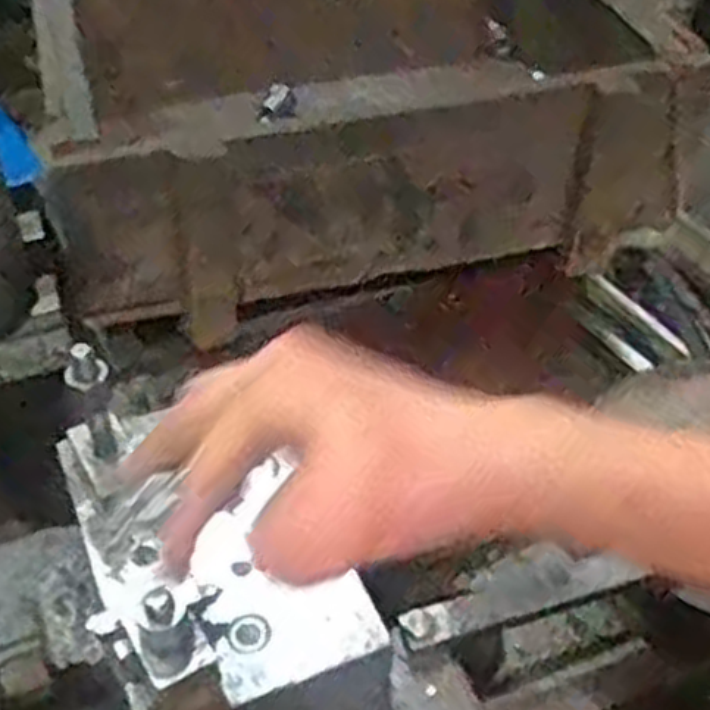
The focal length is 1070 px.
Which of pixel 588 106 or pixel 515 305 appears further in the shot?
pixel 515 305

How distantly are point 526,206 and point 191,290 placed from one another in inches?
8.62

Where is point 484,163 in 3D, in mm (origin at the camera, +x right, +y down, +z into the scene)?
(81, -119, 662)

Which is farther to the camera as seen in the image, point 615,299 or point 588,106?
point 615,299

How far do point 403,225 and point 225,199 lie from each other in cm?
11.9

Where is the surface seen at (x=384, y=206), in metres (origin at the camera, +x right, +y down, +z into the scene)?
(0.018, -0.092, 0.655)

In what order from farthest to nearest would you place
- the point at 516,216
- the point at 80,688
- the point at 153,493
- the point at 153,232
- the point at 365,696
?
the point at 516,216 → the point at 153,232 → the point at 80,688 → the point at 365,696 → the point at 153,493

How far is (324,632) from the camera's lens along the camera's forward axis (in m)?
0.469

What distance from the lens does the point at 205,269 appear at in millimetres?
633

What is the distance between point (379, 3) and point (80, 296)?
1.201 ft

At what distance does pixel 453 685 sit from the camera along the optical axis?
51.6cm

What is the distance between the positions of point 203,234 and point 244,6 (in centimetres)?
30.0

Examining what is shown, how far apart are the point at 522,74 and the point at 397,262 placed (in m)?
0.234

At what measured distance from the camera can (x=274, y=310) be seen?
2.167 feet

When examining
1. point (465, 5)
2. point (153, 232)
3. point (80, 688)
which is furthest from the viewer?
point (465, 5)

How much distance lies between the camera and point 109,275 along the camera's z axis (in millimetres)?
635

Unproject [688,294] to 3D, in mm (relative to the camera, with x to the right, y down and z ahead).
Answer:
(288, -52, 922)

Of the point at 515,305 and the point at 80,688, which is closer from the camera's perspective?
the point at 80,688

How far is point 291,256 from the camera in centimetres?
64.5

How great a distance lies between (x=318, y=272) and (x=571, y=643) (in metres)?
0.259

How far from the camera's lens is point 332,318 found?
2.272 feet

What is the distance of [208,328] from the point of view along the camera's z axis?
2.139ft

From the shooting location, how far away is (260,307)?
656 mm
